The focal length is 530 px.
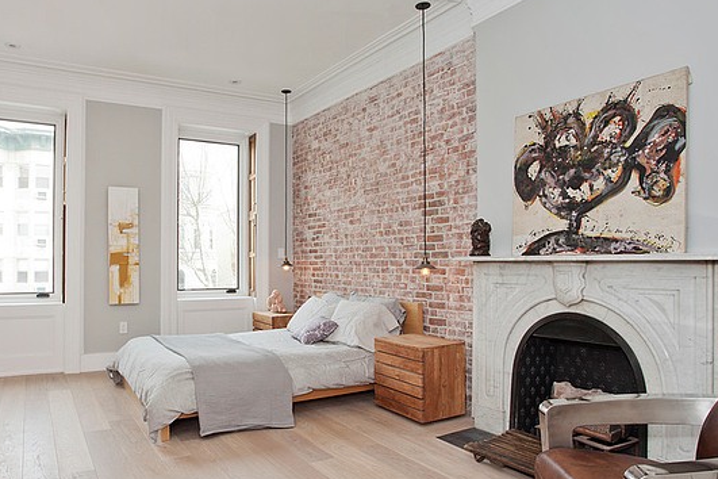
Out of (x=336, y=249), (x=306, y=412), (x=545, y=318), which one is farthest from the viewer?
(x=336, y=249)

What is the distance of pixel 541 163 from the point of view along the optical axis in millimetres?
3571

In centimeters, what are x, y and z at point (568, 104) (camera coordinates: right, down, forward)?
(126, -81, 344)

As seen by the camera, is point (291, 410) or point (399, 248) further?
point (399, 248)

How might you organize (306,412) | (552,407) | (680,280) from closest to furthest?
(552,407), (680,280), (306,412)

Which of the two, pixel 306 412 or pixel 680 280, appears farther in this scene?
pixel 306 412

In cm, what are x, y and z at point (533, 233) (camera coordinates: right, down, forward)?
(111, -3, 359)

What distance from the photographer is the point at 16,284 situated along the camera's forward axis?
520 centimetres

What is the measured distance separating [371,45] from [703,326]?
3.58 metres

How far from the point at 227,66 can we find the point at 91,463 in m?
3.97

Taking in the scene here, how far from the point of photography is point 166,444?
11.0ft

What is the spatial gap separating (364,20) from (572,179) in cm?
225

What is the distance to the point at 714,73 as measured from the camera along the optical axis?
2793mm

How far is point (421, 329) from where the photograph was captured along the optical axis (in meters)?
4.65

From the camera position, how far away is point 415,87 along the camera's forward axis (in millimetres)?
4841

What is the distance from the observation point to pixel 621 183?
3134 millimetres

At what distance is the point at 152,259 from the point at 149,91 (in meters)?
1.86

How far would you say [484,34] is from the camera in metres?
4.04

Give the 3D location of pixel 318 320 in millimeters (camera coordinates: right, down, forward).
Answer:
(-382, 741, 4850)

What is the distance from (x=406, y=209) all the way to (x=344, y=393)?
1.72 m

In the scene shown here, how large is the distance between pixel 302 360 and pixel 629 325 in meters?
2.23

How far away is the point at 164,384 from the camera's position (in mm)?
3438

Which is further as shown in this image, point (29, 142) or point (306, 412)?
point (29, 142)
